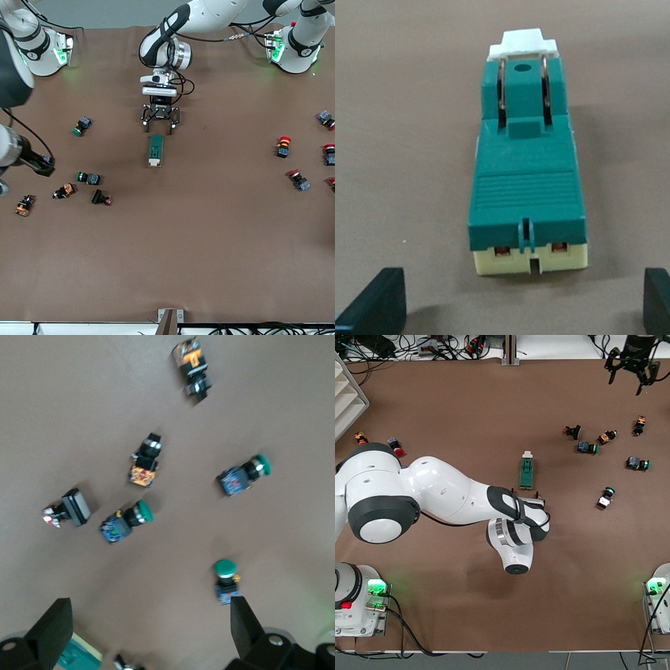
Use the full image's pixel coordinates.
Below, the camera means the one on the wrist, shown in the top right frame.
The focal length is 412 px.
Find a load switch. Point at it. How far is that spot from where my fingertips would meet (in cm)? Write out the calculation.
Where the fingertips would meet: pixel (523, 293), depth: about 16.4 cm
Load switch: pixel (527, 171), depth: about 16.7 cm
Ahead = object depth - fingertip depth = 16.7 - 16.4 = 0.3 cm
Right of the fingertips: about 0.1 cm
Down from the fingertips: about -4.9 cm
Straight-line distance = sqrt(ahead^2 + right^2 + down^2) = sqrt(0.3^2 + 0.1^2 + (-4.9)^2) = 4.9 cm
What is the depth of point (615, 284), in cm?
15.6
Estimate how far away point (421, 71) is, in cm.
31.8
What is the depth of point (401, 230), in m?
0.18
